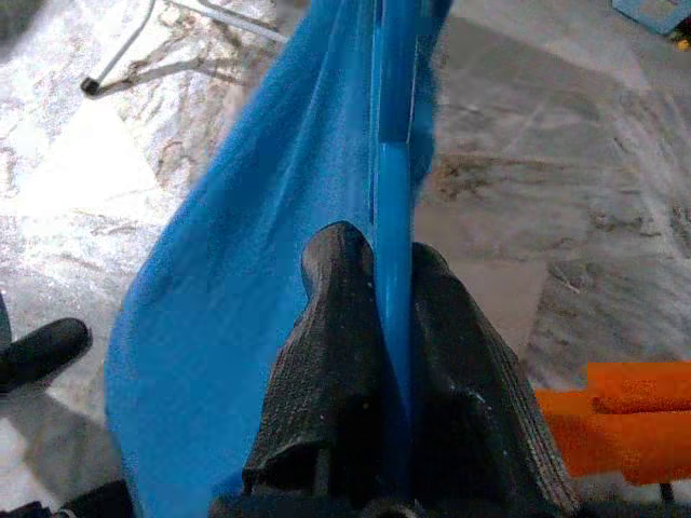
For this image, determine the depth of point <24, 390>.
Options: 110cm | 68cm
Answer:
68cm
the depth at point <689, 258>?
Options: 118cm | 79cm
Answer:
118cm
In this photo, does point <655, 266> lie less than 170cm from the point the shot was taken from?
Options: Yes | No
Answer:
Yes
